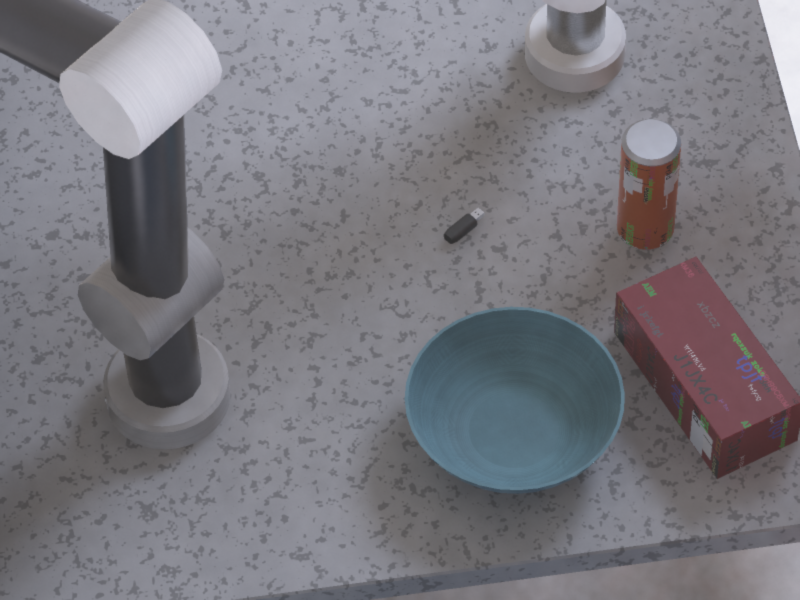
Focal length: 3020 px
**please estimate depth for the box at (x=707, y=367)
Answer in a sentence.**
Its depth is about 2.62 m.

**Looking at this photo, what's the depth of the plug at (x=463, y=226)? Tell me briefly.**
Estimated at 2.78 m.

**What depth would a depth sensor at the camera report for the can at (x=648, y=184)? Tell me briefly.**
About 2.69 m.

**Tell me if point (x=705, y=323) is beyond 1 m from the camera. (Y/N)**
Y

**How far from the camera would you say the bowl at (x=514, y=399) is? Answer in a sentence.**
That's 2.68 m.

**Which is closest to the camera between point (x=173, y=115) and point (x=112, y=357)? Answer in a sentence.**
Point (x=173, y=115) is the nearer one.

